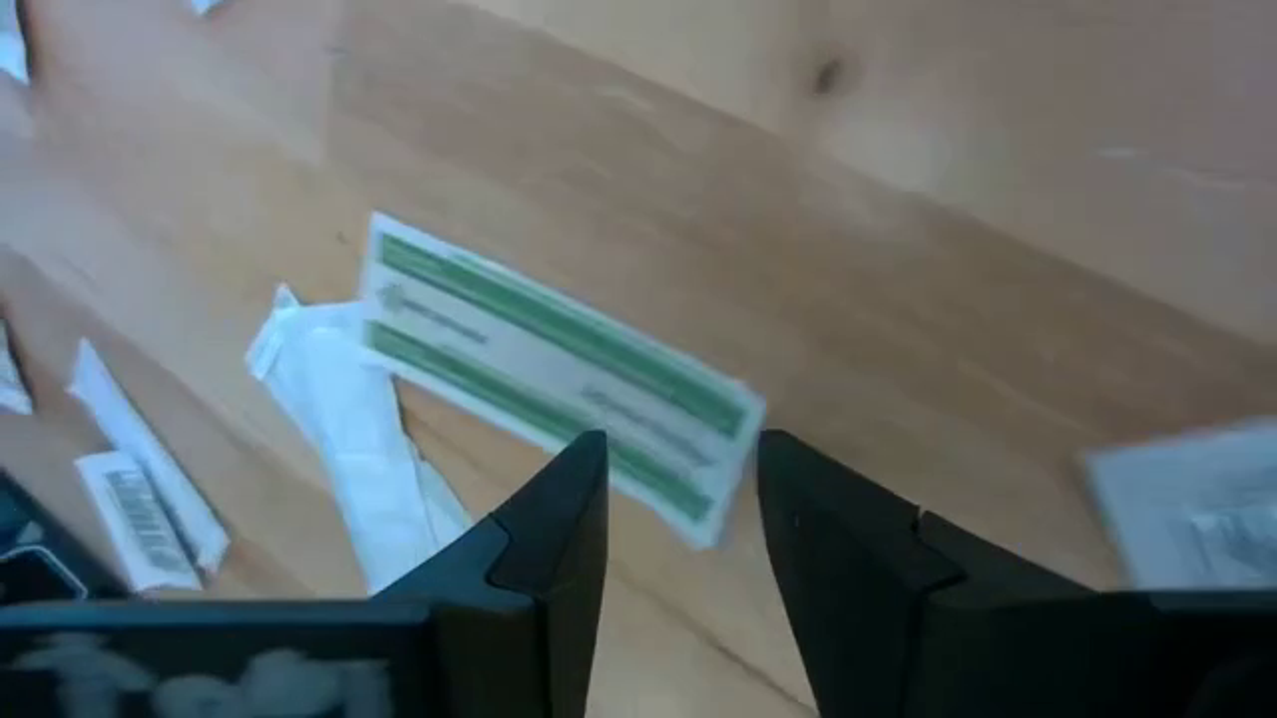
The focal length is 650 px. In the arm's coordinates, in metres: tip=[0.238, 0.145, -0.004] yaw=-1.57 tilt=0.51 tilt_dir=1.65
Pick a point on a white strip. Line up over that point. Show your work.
White strip: pixel (352, 431)
Spot straight below the gripper: (714, 445)
Offset right in the image: about -0.097 m
Offset up in the image: about -0.023 m (measured parallel to the ground, though from here the point appears above the landing spot)
Image right, in the arm's axes = (cos(yaw), sin(yaw)) = (cos(-1.57), sin(-1.57)) = (0.001, -1.000)
Image up, in the arm's axes = (-sin(yaw), cos(yaw)) = (1.000, 0.001)
Move = offset right * image right + offset up * image up = -0.097 * (0.001, -1.000) + (-0.023) * (1.000, 0.001) = (-0.023, 0.097) m
Target = tip + move = (0.238, 0.145) + (-0.023, 0.097) = (0.215, 0.242) m
Length of the move = sqrt((-0.023)^2 + 0.097^2) = 0.100 m
Lined up before moving (within 0.02 m)? 0.100 >= 0.02, so no
